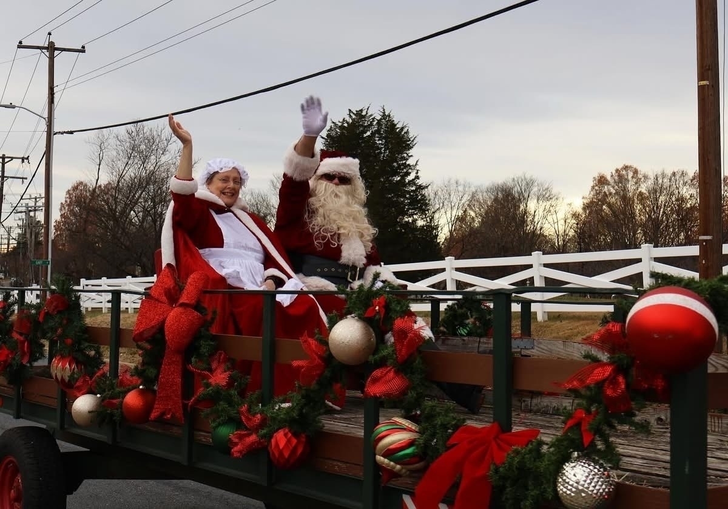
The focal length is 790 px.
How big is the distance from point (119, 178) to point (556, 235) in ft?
74.8

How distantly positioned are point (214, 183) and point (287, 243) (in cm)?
59

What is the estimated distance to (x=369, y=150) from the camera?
2661cm

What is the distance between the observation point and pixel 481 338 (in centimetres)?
408

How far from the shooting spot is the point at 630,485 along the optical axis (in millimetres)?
1952

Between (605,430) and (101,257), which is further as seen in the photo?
(101,257)

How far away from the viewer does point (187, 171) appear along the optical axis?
411 cm

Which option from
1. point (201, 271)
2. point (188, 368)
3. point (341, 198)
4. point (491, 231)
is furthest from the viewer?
point (491, 231)

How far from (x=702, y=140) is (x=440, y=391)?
440 centimetres

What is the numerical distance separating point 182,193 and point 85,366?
39.3 inches

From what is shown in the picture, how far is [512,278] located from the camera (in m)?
13.0

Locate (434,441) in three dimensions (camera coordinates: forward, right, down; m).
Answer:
(2.32, 0.20, 0.54)

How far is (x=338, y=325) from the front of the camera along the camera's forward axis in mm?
2502

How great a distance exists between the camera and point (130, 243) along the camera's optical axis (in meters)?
40.8

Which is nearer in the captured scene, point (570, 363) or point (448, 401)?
point (570, 363)

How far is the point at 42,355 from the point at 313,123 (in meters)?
1.99

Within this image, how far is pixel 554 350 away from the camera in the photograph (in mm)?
3738

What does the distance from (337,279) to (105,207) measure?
39564mm

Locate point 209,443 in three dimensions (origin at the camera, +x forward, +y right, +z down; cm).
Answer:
(325, -63, 77)

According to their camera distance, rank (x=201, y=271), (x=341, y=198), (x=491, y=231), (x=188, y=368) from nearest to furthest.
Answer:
(x=188, y=368)
(x=201, y=271)
(x=341, y=198)
(x=491, y=231)

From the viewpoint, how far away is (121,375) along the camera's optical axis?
377 centimetres

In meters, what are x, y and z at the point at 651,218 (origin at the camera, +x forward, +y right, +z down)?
(31.45, 11.40, -1.41)

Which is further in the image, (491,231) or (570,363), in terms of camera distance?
(491,231)
